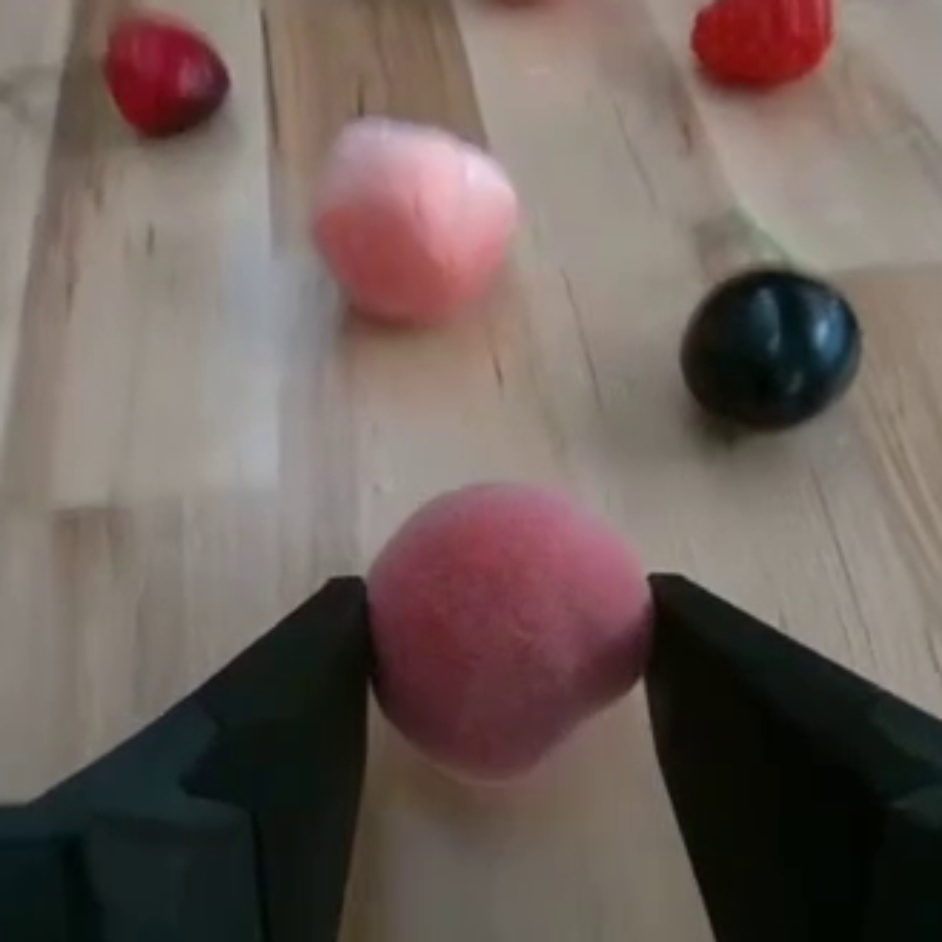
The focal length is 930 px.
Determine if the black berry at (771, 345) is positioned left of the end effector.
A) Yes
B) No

B

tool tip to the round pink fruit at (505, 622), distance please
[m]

0.011 meters

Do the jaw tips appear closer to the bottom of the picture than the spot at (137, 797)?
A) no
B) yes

A

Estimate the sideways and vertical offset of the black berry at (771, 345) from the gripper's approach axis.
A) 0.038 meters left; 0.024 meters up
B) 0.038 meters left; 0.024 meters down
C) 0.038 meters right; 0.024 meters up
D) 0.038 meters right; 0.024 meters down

C

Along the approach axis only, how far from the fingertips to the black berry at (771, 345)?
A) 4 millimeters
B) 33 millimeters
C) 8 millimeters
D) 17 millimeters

B

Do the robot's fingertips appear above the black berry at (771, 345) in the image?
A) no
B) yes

A

